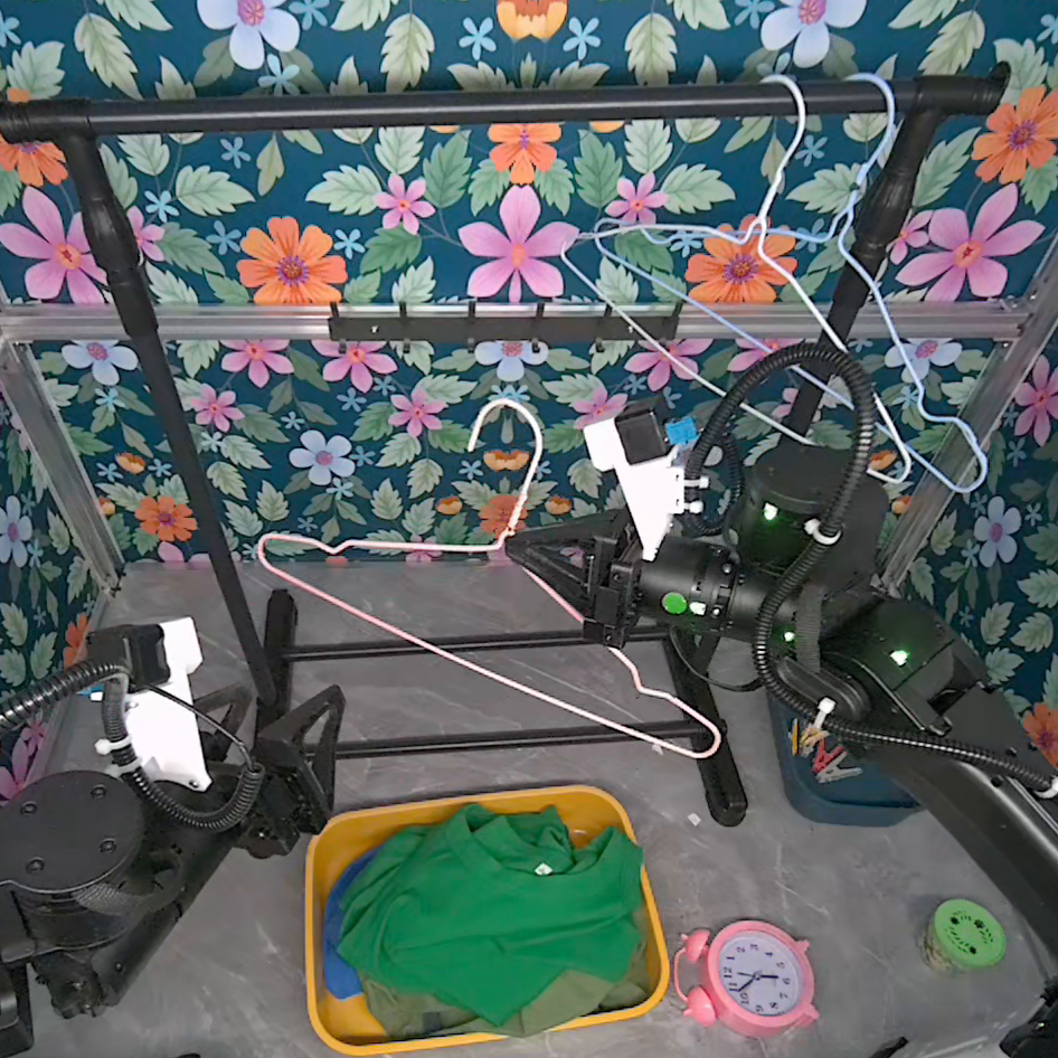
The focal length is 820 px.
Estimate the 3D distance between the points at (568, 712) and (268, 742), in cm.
27.4
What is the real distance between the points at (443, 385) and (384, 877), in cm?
60.5
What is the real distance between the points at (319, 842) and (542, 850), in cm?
23.9
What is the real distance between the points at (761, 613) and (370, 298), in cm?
66.4
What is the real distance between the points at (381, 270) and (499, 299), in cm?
13.7
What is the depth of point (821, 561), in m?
0.446
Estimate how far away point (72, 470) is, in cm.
110.8
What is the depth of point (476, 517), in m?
1.201
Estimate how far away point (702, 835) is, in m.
0.952
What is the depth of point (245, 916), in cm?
91.2
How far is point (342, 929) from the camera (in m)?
0.799
